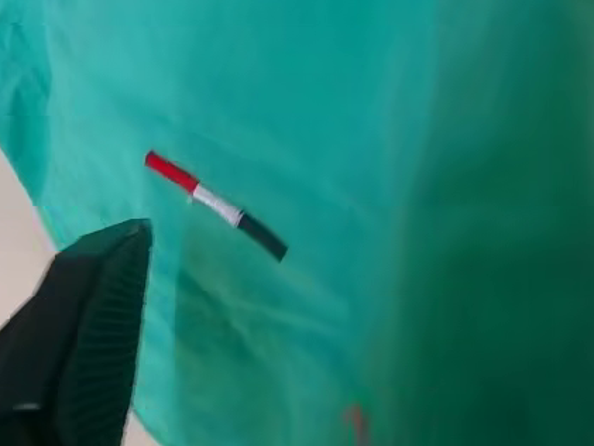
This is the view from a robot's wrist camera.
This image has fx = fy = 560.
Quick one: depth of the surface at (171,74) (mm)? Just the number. 112
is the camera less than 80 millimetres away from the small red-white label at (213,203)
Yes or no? No
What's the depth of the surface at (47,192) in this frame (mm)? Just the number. 160
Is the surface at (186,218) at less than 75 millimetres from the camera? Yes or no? No
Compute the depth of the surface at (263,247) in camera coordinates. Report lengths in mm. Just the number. 101
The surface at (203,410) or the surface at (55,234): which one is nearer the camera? surface at (203,410)
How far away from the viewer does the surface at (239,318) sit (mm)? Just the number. 104
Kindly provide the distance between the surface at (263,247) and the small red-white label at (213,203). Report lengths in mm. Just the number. 14
